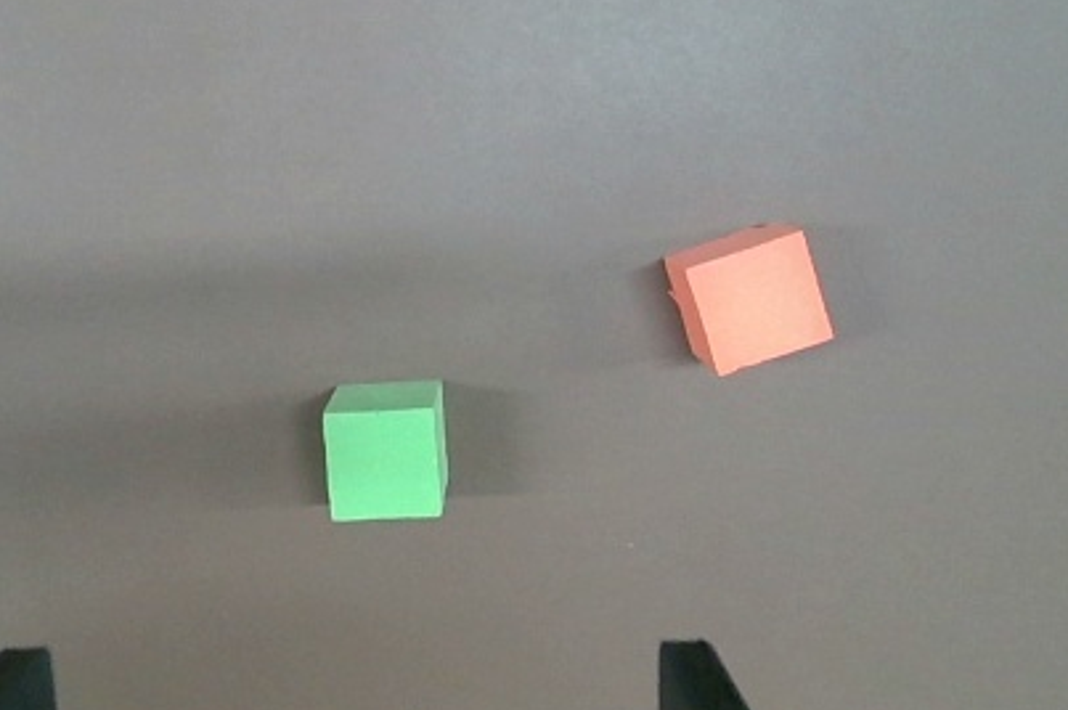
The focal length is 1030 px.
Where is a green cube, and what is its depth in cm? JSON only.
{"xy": [382, 427], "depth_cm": 53.6}
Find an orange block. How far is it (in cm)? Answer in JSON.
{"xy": [748, 292], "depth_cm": 51.2}
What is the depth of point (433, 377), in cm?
58.9
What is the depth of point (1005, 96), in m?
0.549
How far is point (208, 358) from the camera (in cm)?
59.3
